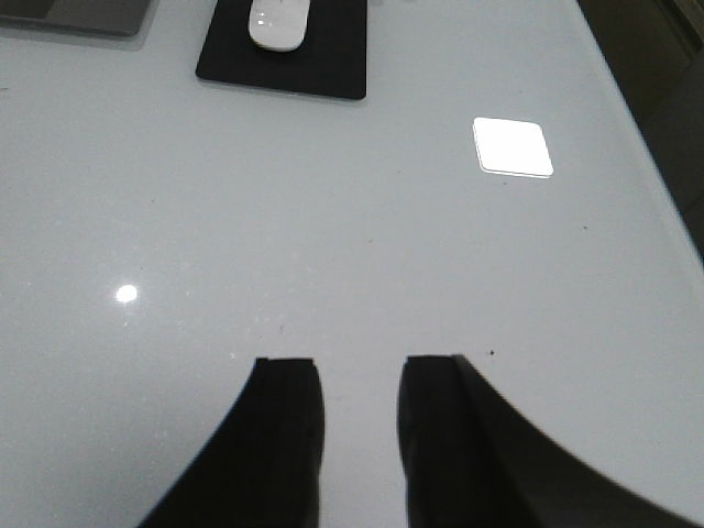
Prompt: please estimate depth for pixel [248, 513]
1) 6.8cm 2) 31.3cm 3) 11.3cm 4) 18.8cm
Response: 1)

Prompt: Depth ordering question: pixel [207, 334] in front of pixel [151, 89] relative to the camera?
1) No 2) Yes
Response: 2)

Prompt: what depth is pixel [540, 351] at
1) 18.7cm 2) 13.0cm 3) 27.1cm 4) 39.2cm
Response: 4)

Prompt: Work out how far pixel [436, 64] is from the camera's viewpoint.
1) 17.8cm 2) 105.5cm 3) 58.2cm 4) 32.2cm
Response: 3)

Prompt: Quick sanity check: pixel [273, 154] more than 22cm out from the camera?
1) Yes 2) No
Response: 1)

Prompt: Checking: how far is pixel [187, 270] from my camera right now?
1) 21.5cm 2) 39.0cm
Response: 2)

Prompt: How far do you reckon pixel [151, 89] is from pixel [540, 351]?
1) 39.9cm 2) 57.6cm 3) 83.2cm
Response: 1)

